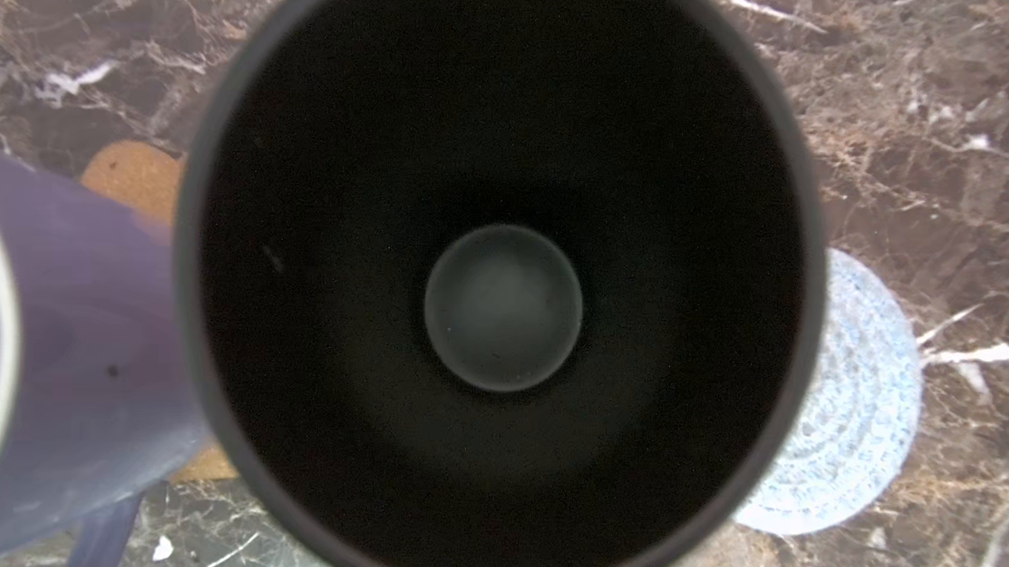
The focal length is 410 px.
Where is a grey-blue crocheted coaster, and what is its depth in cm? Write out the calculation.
Pixel: (851, 408)
Endpoints: (804, 533), (891, 292)
Apparent size = √((891 - 804)² + (533 - 292)²) = 256 px
True size ≈ 9.8 cm
Depth = focal length × true size / apparent size = 410 × 9.8 / 256 = 15.7 cm
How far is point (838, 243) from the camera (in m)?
0.173
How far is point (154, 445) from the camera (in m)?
0.105
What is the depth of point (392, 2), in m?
0.063
